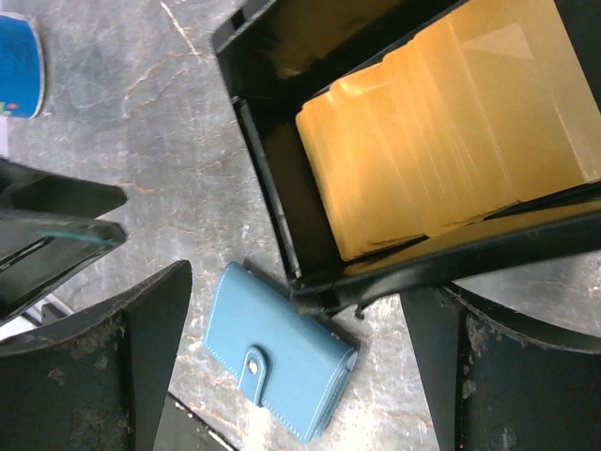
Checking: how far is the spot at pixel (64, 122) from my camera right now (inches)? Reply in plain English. Measured from the camera, the spot at pixel (64, 122) is 16.0 in away.
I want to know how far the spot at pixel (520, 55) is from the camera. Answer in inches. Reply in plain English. The spot at pixel (520, 55) is at a depth of 5.8 in.
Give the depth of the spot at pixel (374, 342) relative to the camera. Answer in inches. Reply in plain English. Judging by eye, the spot at pixel (374, 342) is 8.4 in from the camera.
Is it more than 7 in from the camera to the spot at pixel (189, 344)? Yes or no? Yes.
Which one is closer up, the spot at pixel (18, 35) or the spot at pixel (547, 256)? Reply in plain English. Looking at the spot at pixel (18, 35) and the spot at pixel (547, 256), what sits nearer the lens is the spot at pixel (547, 256).
